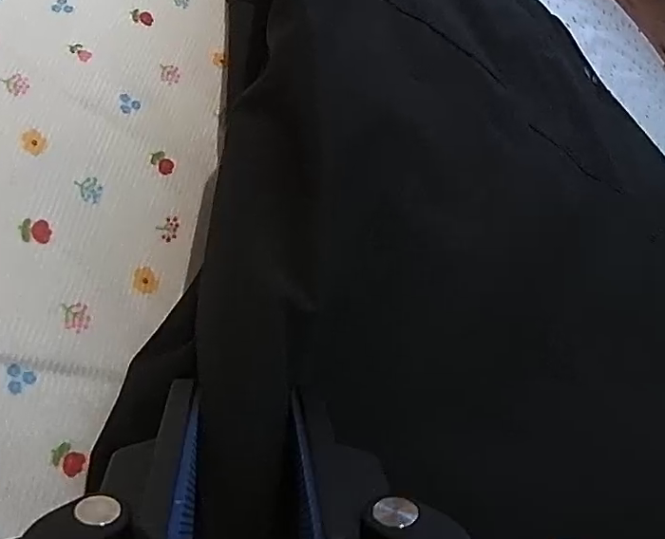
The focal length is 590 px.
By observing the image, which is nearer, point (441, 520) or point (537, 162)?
point (441, 520)

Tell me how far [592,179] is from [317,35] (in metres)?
0.204

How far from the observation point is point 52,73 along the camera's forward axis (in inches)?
5.55

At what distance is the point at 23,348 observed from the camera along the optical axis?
11.3 cm

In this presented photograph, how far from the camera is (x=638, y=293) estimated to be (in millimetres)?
306

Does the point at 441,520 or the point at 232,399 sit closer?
the point at 441,520

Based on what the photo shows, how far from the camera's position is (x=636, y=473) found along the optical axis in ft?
0.789

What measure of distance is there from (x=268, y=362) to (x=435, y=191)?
10.3 cm

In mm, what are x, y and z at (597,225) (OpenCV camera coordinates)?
(146, -23, 298)

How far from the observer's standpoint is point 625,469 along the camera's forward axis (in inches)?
9.21

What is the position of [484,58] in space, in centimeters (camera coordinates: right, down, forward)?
(8.2, -10.9, 28.7)

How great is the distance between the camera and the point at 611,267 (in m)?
0.292

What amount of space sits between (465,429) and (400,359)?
0.111 ft

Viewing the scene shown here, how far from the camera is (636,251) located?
12.86 inches

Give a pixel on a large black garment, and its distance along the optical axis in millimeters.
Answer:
(482, 227), 220 millimeters

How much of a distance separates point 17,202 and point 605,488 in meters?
0.240

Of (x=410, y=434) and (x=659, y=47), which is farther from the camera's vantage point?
(x=659, y=47)

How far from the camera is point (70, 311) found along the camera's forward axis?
124mm
